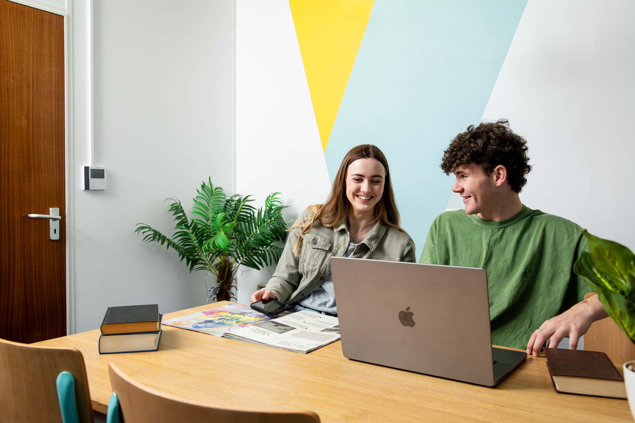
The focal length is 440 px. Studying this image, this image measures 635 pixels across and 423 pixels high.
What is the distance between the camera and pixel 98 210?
2883 mm

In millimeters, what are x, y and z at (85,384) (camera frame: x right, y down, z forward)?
(-450, 336, 849)

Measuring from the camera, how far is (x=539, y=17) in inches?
92.9

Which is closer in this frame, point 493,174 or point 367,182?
point 493,174

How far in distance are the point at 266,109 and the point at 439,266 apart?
2894mm

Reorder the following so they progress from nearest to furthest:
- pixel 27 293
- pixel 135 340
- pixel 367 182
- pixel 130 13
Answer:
pixel 135 340 < pixel 367 182 < pixel 27 293 < pixel 130 13

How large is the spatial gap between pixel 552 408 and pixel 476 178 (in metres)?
0.97

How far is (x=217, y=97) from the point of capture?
12.0ft

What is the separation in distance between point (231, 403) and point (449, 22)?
2515 mm

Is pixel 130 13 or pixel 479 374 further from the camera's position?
pixel 130 13

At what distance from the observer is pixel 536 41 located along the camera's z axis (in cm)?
237

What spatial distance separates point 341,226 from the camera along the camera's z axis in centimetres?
206

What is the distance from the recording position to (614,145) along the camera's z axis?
85.7 inches

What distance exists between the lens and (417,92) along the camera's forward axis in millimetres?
2771

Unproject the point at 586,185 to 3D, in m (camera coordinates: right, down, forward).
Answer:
(1.39, -0.14, 2.26)

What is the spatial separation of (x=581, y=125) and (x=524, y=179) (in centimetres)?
86

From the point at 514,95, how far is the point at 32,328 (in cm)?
310

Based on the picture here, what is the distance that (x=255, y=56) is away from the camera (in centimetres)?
362

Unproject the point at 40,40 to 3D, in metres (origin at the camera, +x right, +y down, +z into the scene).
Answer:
(-1.65, -1.02, 2.60)

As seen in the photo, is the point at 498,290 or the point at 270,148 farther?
the point at 270,148

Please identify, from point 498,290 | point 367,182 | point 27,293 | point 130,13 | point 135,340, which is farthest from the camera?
point 130,13

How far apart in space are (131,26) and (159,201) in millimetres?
1244

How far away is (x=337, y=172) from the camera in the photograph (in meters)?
2.28
